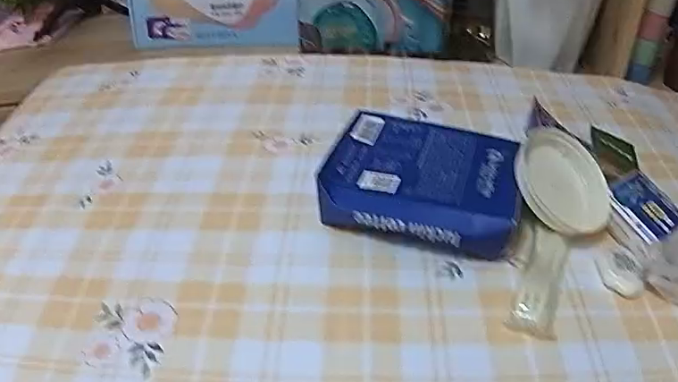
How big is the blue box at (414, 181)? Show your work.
True span: about 15.2 cm
Edge pixels: (323, 162), (519, 204)
Apparent span = sqrt((519 - 323)^2 + (204 - 162)^2) = 200 px
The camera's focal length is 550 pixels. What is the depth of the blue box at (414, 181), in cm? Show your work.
Distance = focal length * true span / apparent span = 550 * 15.2 / 200 = 41.8 cm
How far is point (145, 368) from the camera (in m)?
0.31
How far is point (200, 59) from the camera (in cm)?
63.7
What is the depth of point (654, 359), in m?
0.36
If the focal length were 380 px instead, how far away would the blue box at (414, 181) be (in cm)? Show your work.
Distance = focal length * true span / apparent span = 380 * 15.2 / 200 = 28.9 cm
